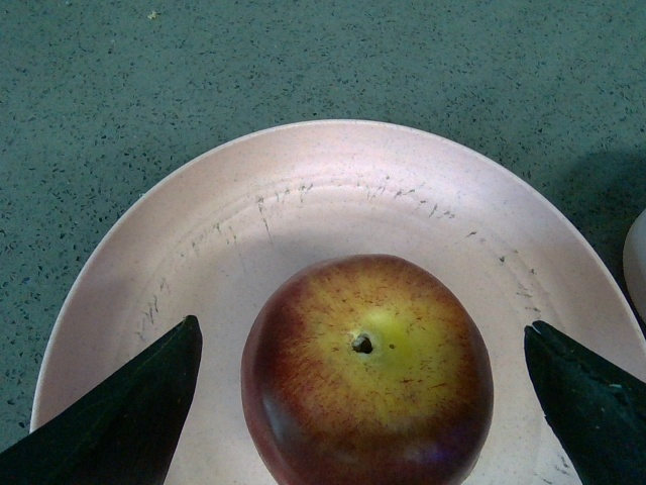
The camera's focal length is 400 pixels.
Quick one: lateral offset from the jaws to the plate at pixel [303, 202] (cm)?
Left 1.8 centimeters
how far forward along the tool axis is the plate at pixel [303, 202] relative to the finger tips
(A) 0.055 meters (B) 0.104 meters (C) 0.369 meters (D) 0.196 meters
B
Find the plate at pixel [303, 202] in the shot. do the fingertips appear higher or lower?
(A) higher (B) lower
B
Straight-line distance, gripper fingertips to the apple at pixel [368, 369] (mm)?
9 millimeters
